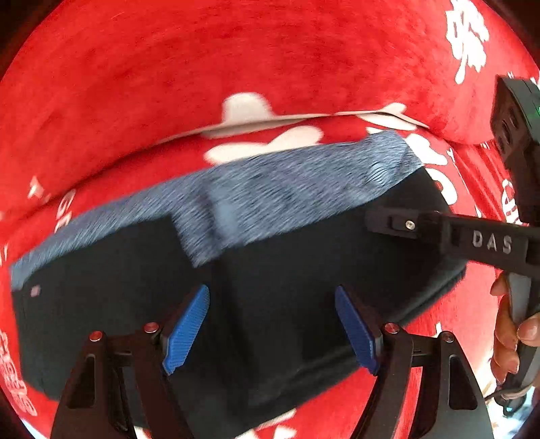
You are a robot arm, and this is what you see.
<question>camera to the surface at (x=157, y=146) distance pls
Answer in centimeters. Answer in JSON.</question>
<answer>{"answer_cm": 17.1}</answer>
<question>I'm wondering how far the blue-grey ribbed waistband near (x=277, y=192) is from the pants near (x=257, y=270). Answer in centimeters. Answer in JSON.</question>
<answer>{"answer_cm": 5.9}</answer>
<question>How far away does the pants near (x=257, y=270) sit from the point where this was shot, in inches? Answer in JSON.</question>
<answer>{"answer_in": 5.3}</answer>
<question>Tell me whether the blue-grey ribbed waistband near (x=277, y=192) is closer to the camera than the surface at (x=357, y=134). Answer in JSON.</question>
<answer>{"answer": true}</answer>
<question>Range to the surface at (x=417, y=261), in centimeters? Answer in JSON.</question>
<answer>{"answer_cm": 13.2}</answer>
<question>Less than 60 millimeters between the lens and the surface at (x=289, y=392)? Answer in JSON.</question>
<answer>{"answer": false}</answer>
